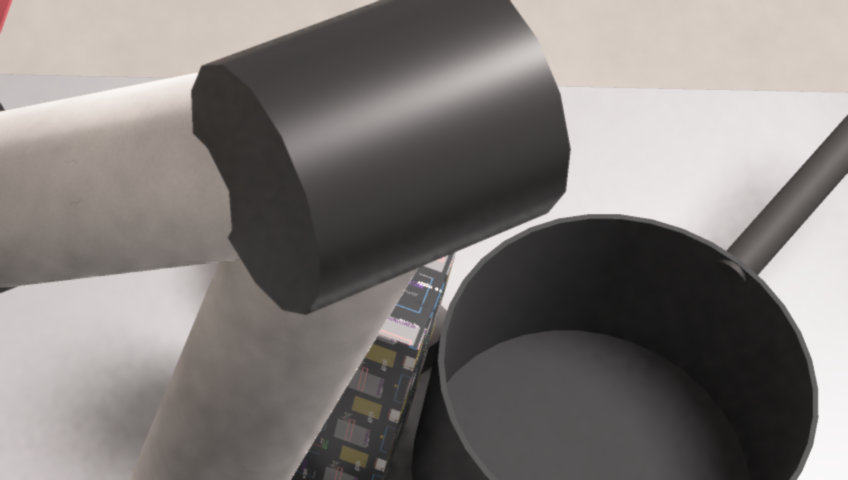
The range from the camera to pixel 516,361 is 1.35 m.
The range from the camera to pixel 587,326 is 1.36 m.
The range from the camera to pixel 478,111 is 0.70 m.
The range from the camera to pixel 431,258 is 0.72 m.
